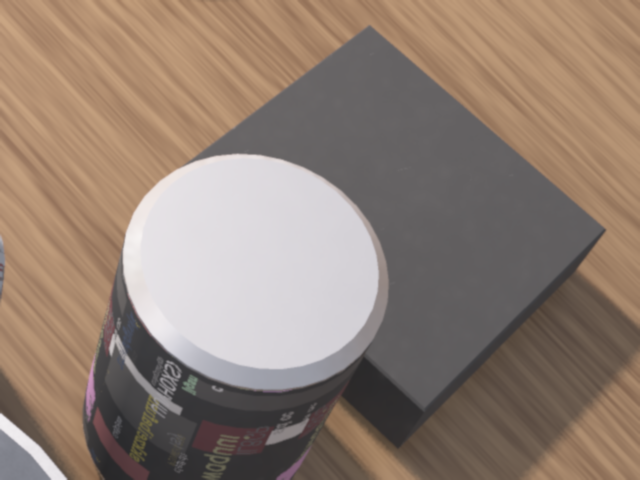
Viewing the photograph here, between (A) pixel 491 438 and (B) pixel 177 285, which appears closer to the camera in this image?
(B) pixel 177 285

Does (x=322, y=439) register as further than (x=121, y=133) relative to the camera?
No

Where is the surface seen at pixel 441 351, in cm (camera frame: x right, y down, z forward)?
(4.0, 3.7, 50.3)

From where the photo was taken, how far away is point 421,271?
51.8 centimetres

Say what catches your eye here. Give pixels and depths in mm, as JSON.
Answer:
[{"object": "can", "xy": [231, 323], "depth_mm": 400}]

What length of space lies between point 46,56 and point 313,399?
215 mm

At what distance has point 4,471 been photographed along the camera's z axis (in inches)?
15.83

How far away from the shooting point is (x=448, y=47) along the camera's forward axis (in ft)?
2.02

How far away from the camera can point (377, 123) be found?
54.6cm

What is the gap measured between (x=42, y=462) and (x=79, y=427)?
0.11m

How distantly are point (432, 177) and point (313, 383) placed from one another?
156mm

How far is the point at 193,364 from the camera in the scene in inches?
15.54

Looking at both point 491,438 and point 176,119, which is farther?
point 176,119

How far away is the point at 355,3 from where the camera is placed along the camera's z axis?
24.27 inches

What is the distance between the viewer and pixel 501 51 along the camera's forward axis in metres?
0.62

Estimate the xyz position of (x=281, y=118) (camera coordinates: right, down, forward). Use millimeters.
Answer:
(-14, -43, 537)

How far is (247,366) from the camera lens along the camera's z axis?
1.294 feet
